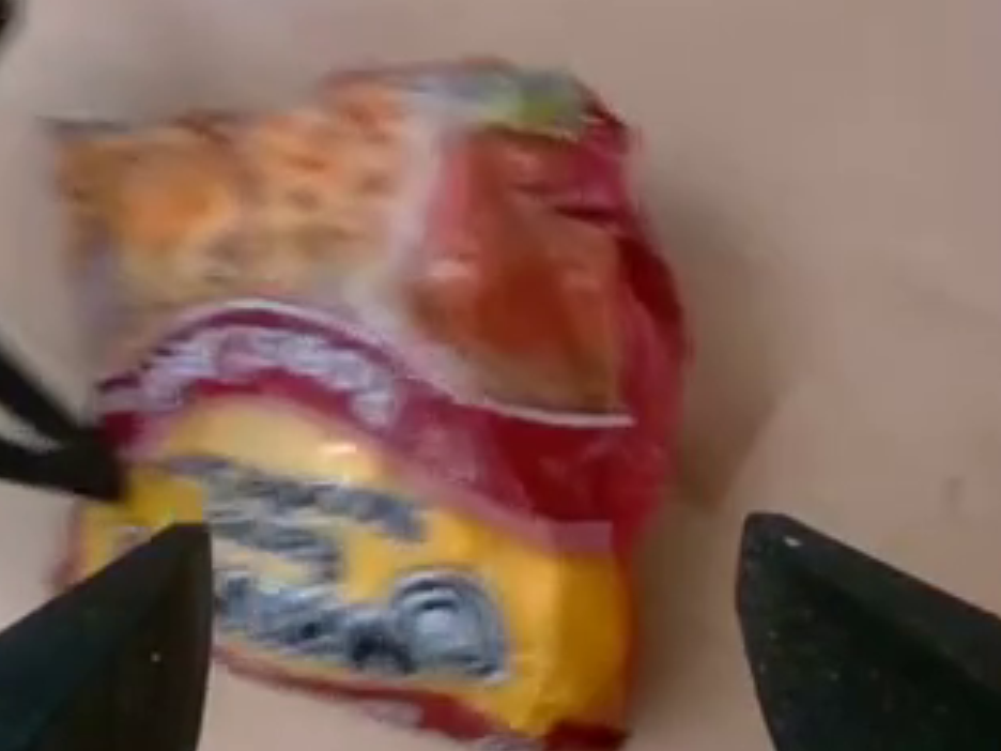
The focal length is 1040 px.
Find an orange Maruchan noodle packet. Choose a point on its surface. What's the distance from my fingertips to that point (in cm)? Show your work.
Where the fingertips would meet: at (484, 570), depth ≈ 10.9 cm
Orange Maruchan noodle packet: at (386, 312), depth ≈ 17.4 cm
Forward = object depth − fingertip depth = 17.4 − 10.9 = 6.5 cm
Right of the fingertips ≈ -1.0 cm
Down from the fingertips ≈ -3.2 cm
Total distance = √(forward² + right² + down²) = √(6.5² + (-1.0)² + (-3.2)²) = 7.3 cm
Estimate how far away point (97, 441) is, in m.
0.227
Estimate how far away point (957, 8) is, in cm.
16.0
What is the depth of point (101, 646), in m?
0.074
